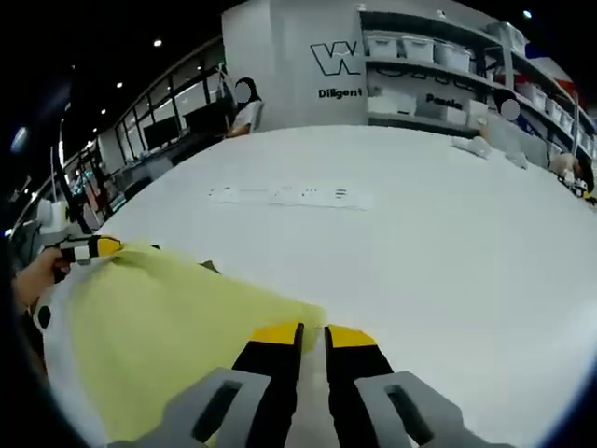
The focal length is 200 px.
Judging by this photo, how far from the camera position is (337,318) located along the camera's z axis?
4.96 inches

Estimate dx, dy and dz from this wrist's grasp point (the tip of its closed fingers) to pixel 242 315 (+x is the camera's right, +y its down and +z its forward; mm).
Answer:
(-59, 4, 1)

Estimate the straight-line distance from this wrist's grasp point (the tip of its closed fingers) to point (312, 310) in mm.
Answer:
9

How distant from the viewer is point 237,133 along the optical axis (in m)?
1.623

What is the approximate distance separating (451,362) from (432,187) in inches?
9.77

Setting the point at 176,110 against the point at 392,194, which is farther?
the point at 176,110

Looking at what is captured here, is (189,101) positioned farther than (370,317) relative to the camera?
Yes

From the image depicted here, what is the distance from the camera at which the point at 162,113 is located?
2.807 m

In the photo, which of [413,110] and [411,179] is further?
[413,110]

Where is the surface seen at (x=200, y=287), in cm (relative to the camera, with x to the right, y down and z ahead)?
(-9.8, 4.7, 15.3)

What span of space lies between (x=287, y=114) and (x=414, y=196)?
2352mm

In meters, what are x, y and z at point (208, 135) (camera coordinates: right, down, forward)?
(-1.085, -1.064, 1.733)

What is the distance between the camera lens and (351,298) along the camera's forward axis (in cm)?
13.7

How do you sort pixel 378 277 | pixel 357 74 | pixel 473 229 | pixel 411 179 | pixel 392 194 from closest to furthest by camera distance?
pixel 378 277
pixel 473 229
pixel 392 194
pixel 411 179
pixel 357 74

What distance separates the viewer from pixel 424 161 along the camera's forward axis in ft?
1.097

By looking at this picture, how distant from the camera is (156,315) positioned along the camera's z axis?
130mm

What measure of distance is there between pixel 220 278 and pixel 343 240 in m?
0.119

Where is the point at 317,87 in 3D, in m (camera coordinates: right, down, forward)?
(0.100, -1.741, 1.857)

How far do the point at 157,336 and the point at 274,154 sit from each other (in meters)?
0.451

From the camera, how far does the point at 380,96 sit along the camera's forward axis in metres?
1.463

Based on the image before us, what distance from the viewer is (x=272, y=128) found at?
6.879 feet

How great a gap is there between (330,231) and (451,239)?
12.9cm

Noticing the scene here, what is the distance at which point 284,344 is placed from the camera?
8.1cm

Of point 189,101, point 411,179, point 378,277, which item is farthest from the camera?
point 189,101

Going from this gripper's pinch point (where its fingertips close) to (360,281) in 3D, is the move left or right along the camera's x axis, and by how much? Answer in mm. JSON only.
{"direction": "right", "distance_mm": 29}

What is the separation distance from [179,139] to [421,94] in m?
3.040

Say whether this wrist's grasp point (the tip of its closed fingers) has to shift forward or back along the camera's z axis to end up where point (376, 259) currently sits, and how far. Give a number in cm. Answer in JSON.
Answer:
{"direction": "forward", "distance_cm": 3.5}
